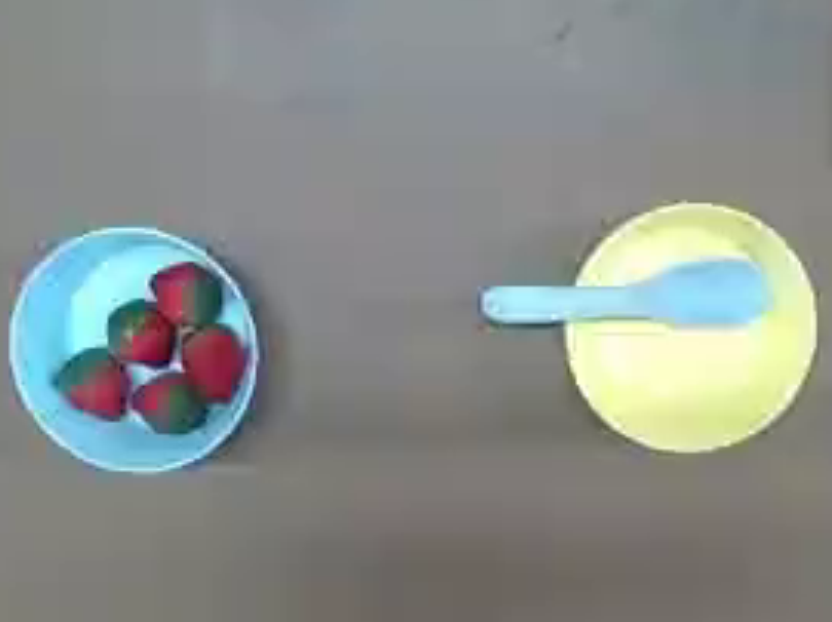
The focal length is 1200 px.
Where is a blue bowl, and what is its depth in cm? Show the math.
Location: (66, 303)
Edges: (10, 351), (260, 351)
Size in pixels = 260 − 10 = 250 px
Real size ≈ 12.0 cm
Depth = focal length × real size ÷ size in pixels = 1200 × 12.0 ÷ 250 = 57.6 cm
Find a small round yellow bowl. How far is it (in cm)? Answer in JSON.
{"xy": [676, 389], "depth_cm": 60.9}
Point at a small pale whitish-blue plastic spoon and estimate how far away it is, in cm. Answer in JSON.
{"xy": [716, 290], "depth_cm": 58.9}
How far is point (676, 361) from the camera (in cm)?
61.0
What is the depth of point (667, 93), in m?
0.592
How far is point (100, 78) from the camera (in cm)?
59.3
